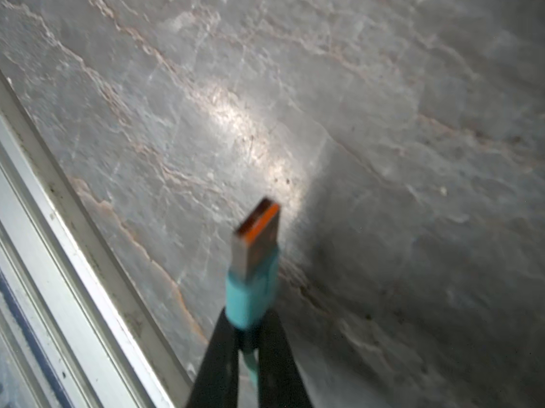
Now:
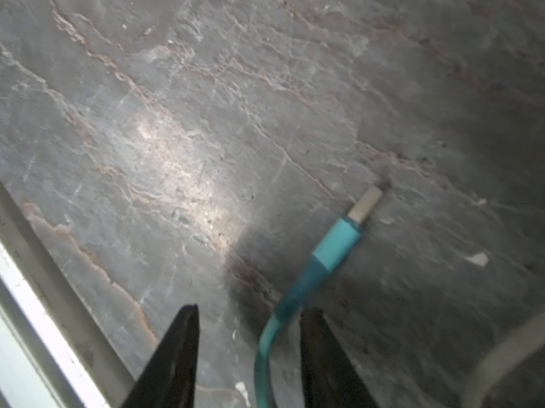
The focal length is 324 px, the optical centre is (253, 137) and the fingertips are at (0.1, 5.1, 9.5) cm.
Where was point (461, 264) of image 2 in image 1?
out of view
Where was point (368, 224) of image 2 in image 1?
[432, 222]
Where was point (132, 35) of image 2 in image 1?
[157, 4]
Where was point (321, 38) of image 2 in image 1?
out of view
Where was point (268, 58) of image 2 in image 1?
[304, 15]
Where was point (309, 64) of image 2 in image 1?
[355, 19]
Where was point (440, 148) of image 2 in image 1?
[544, 124]
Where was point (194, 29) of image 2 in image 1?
out of view
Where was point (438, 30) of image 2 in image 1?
out of view
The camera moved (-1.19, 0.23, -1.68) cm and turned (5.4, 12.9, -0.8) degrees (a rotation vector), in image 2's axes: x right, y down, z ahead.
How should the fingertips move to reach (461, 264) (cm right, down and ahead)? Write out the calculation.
Match in image 1: out of view, so can't triangulate
Estimated depth ≈ 10.2 cm
Right of the camera ≈ 6.6 cm
Down from the camera ≈ 3.7 cm
From the fingertips = (right, down, depth) - fingertips = (6.6, 3.7, 10.2) - (0.1, 5.1, 9.5) = (6.5, -1.4, 0.7) cm
Between the fingers? no
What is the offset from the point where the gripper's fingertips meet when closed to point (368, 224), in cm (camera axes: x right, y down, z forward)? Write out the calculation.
Match in image 1: (432, 222)
Lens distortion: small
With the camera's turn undone = (432, 222) rotated by (-5.4, -12.9, 0.8) degrees = (348, 248)
Shift in y = 248 - 224 = 24 px
Pixels from centre = 248 - 137 = 111 px
Depth = (focal length × move down - pixels from centre × move ahead) / shift = (324 × 0.23 - 111 × (-1.68)) / 24 = (74.52 - (-186.48)) / 24 = 261 / 24 = 10.9 cm
Right of the camera ≈ 3.9 cm
Down from the camera ≈ 2.7 cm
From the fingertips = (right, down, depth) - fingertips = (3.9, 2.7, 10.9) - (0.1, 5.1, 9.5) = (3.8, -2.4, 1.4) cm
Between the fingers? no
